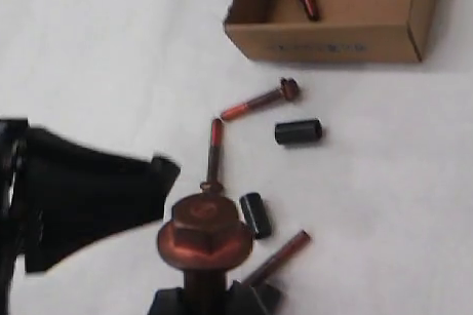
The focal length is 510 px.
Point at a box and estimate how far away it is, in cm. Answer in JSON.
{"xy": [330, 40], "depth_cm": 35.4}
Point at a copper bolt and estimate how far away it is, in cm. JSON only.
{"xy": [205, 235], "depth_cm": 9.0}
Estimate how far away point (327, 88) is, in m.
0.38
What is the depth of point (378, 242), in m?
0.33
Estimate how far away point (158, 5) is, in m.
0.52
